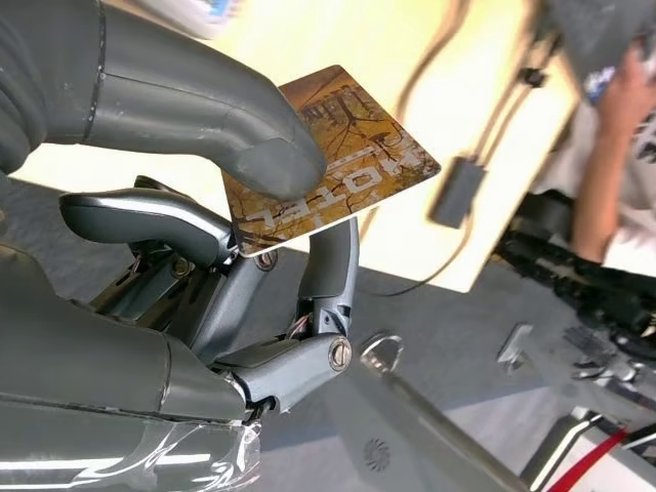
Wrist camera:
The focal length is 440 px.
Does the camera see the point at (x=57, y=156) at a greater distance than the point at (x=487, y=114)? no
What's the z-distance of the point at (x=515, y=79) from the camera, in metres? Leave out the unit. 0.451
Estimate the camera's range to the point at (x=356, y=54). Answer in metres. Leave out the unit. 0.312
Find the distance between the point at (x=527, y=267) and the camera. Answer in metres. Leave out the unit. 2.165
